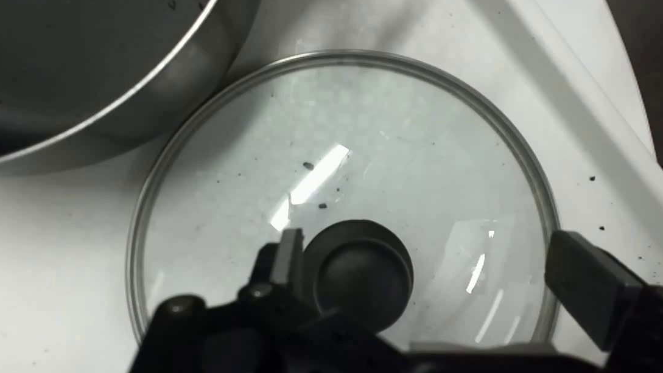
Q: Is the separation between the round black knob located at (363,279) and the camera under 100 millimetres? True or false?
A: False
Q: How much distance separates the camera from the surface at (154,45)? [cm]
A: 27.3 centimetres
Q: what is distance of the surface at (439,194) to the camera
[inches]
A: 10.6 inches
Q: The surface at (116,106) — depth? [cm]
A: 17.6 centimetres
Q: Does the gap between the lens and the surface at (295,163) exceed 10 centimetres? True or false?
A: True
